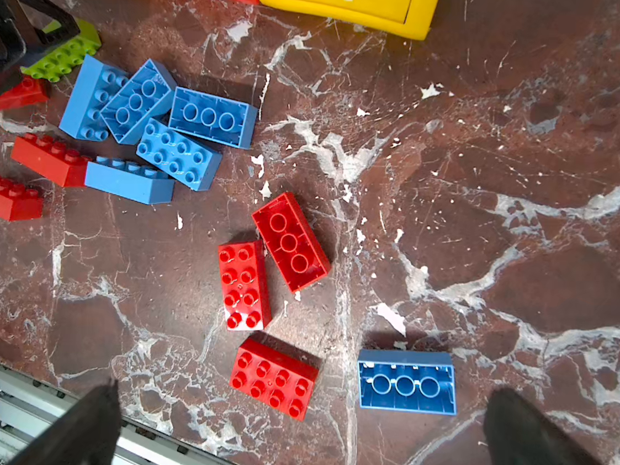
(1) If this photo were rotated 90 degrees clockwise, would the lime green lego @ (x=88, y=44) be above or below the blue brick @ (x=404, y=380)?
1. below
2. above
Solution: 2.
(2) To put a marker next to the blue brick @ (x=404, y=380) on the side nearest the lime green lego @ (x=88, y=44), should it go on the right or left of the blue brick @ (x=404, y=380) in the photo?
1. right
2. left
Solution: 2.
